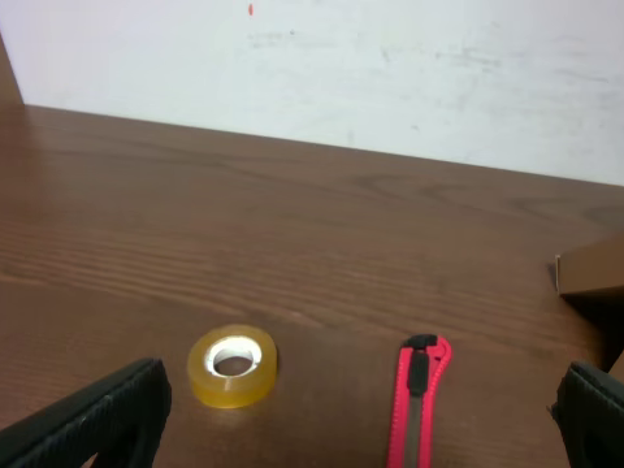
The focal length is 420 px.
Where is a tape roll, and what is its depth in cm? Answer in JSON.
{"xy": [234, 339], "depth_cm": 28.9}
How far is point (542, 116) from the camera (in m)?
0.552
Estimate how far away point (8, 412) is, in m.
0.248
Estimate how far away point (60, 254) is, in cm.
37.0
